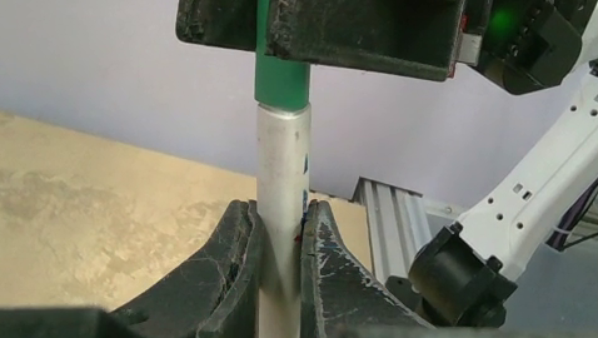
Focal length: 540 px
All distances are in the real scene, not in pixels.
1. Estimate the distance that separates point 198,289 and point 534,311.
686 mm
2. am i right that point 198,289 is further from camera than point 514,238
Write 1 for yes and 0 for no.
0
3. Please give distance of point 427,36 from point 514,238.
360 mm
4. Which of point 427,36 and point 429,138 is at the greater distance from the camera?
Point 429,138
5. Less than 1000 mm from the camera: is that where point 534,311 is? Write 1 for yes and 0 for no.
1
